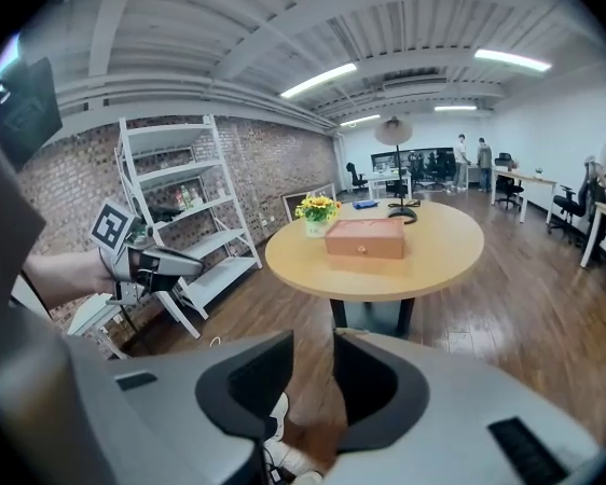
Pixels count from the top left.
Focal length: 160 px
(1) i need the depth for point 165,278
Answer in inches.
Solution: Roughly 8.8 in from the viewpoint.
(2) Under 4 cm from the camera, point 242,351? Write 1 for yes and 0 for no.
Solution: 0
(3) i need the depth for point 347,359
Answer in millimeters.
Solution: 78 mm or so.
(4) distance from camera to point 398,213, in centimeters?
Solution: It's 73.0 cm away.
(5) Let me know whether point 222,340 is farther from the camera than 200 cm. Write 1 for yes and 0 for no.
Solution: 0
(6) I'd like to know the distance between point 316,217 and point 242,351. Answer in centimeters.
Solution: approx 67.0 cm
